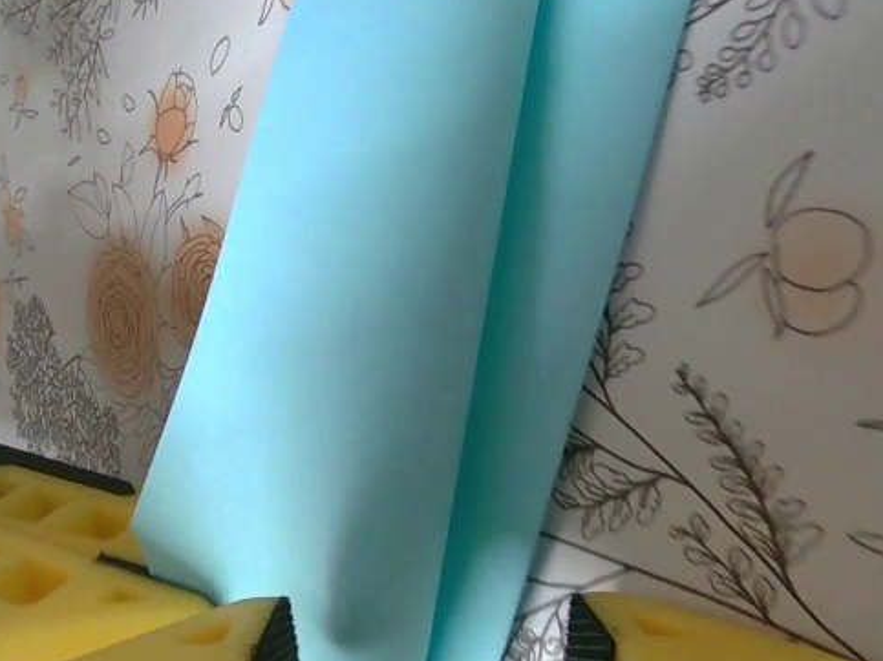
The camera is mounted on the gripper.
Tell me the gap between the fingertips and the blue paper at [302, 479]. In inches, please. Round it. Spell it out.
One inch
